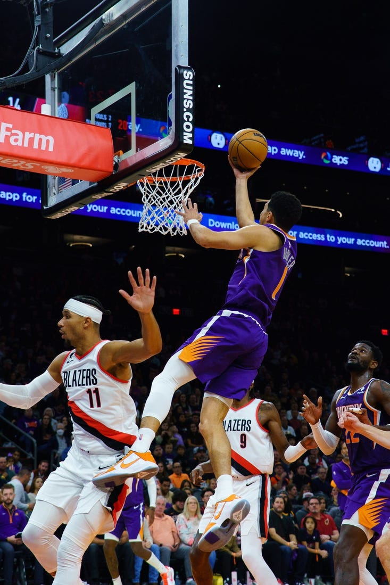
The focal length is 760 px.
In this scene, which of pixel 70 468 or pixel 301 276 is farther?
pixel 301 276

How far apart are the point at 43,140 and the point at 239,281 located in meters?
2.53

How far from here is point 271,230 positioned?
218 inches

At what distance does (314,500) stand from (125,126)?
8290 millimetres

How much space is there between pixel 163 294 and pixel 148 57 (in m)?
17.6

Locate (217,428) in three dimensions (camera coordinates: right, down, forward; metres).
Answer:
(0.16, 0.94, 5.29)

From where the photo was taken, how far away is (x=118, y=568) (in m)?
11.2

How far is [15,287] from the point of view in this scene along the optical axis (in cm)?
2156

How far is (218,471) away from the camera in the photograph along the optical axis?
5148 mm

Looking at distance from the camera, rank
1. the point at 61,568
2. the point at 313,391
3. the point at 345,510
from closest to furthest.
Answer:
the point at 61,568
the point at 345,510
the point at 313,391

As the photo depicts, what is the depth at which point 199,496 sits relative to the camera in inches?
520

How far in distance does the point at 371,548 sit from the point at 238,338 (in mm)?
2615

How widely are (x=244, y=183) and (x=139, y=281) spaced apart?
1.06 meters

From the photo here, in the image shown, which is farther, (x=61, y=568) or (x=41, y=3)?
(x=41, y=3)

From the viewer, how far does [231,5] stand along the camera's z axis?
80.7 feet

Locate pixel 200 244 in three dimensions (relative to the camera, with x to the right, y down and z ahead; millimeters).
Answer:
(40, -331, 5273)

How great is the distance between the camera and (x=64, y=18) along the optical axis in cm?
2375

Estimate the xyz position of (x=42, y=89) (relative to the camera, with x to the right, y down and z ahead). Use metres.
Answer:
(-2.52, -3.36, 12.61)

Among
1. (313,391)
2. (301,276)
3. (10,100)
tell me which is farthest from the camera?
(301,276)

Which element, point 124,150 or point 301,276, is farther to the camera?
point 301,276

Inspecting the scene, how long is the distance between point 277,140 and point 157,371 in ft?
26.6

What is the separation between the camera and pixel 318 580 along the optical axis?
12656 millimetres

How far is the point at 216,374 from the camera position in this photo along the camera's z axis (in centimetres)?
533
